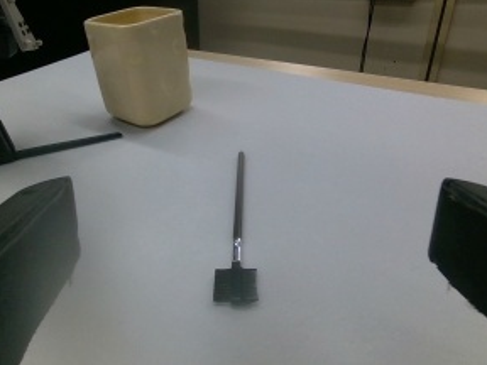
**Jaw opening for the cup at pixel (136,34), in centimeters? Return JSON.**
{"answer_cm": 9.8}

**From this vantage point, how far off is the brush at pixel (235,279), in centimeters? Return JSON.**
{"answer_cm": 21.7}

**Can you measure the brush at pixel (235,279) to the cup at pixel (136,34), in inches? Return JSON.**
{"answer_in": 9.6}

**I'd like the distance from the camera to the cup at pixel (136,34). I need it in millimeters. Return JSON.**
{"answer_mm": 344}

